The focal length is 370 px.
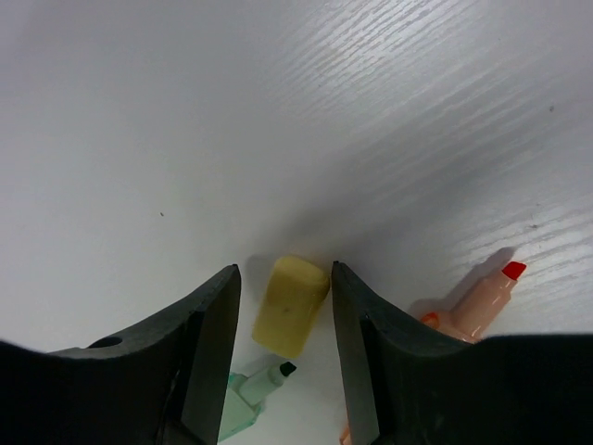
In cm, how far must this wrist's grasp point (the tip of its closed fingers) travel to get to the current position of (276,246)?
1.4

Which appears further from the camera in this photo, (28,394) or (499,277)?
(499,277)

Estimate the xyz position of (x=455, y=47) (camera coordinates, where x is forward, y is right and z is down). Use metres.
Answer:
(0.118, 0.051, -0.058)

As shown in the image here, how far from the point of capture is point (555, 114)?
4.61 inches

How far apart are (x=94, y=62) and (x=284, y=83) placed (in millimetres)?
84

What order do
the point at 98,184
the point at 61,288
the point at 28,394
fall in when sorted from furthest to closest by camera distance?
the point at 61,288 → the point at 98,184 → the point at 28,394

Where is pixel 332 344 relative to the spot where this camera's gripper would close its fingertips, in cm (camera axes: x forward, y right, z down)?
(1.6, 2.1, 3.5)

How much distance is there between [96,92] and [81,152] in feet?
0.097

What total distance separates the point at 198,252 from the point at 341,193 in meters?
0.072

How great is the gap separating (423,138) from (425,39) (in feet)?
0.105

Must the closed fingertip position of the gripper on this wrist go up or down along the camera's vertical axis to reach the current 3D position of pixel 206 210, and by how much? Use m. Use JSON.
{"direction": "up", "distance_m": 0.025}

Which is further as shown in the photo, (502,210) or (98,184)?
(98,184)

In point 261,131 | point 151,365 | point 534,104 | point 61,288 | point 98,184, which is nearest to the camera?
point 151,365

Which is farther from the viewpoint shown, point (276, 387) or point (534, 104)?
point (276, 387)

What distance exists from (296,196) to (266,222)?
0.060ft

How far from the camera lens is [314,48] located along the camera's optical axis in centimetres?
12.9

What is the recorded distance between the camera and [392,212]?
0.140 meters

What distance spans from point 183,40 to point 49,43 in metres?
0.064

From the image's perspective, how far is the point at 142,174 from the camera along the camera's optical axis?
163mm

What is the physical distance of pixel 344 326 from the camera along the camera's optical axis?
4.58 inches

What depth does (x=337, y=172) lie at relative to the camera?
14.1 cm

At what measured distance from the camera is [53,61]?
0.157 m

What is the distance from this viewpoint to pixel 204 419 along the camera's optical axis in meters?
0.095

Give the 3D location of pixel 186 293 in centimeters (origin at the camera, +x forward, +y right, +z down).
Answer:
(17.8, -5.4, 3.3)

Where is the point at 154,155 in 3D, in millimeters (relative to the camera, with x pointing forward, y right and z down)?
(159, -63, -30)

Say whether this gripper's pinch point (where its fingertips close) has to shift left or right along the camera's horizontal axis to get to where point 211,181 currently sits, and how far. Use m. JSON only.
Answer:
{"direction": "left", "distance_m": 0.032}

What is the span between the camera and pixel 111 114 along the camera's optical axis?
15.8cm
